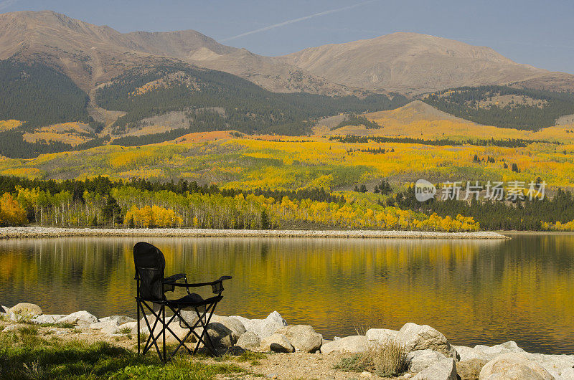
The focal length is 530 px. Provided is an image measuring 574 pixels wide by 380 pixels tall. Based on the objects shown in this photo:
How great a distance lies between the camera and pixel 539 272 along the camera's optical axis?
68.1 meters

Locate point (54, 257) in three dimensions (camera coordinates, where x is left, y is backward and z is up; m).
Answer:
(31.19, -71.12, -8.99)

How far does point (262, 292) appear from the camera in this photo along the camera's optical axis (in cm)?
4512

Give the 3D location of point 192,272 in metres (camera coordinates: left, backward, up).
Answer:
(10.22, -57.53, -8.90)

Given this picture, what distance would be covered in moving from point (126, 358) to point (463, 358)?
1331cm

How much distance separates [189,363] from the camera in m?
13.3

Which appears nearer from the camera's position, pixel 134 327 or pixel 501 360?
pixel 501 360

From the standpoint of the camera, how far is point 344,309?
1521 inches

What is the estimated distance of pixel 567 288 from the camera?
53781mm

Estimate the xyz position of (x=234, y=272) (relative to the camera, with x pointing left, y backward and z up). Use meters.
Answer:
(5.78, -59.03, -9.21)

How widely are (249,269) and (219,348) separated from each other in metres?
47.0

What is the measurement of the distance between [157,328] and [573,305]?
127ft

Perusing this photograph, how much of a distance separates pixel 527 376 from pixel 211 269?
50174 millimetres

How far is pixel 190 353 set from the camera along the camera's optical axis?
49.7 feet

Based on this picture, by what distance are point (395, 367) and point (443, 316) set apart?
2528 centimetres

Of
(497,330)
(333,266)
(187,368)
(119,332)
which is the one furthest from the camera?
(333,266)

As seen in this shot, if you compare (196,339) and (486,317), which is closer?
(196,339)

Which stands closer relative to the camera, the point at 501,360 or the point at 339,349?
the point at 501,360

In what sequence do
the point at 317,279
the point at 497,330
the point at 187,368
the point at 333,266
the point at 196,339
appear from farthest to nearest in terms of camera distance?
the point at 333,266 → the point at 317,279 → the point at 497,330 → the point at 196,339 → the point at 187,368

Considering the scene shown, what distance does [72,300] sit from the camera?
38469mm

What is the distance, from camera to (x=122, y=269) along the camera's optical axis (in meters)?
58.1

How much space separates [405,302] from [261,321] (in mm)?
21665

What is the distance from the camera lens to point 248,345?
17.5 m
